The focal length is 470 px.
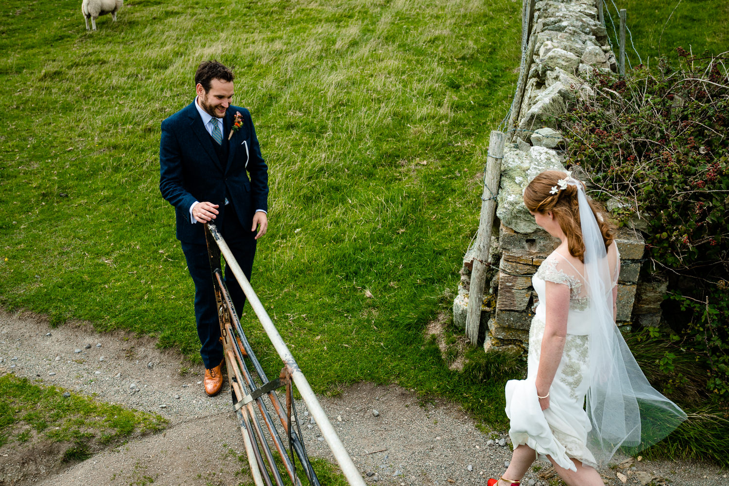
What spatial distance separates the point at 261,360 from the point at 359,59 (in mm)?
9473

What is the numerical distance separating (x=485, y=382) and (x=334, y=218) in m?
3.65

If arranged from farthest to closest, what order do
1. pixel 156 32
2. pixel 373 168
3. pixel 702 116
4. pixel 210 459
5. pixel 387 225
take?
pixel 156 32 → pixel 373 168 → pixel 387 225 → pixel 702 116 → pixel 210 459

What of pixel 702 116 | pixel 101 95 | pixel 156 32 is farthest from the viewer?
pixel 156 32

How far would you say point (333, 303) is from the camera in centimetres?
592

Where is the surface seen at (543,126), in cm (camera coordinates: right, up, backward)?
(216, 141, -568)

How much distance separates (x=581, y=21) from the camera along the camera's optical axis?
9562mm

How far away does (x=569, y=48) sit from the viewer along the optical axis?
316 inches

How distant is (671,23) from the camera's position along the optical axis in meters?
12.2

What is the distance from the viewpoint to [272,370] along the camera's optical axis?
16.4 feet

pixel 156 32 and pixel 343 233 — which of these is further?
pixel 156 32

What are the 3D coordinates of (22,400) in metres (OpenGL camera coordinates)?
(-3.28, -1.51, -4.51)

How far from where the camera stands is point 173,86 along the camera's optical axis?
39.8ft

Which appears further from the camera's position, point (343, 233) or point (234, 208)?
point (343, 233)

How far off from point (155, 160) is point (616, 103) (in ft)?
27.0

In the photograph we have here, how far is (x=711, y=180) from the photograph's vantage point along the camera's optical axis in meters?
3.96

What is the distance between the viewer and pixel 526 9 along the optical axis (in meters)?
11.8

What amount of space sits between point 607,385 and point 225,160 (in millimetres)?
3495

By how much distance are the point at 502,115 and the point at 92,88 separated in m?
10.5

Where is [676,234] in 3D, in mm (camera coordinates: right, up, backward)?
(2600, 67, -3922)

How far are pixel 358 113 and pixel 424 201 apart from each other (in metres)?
3.31

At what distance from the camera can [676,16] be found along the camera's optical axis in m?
12.6

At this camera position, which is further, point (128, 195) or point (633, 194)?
point (128, 195)
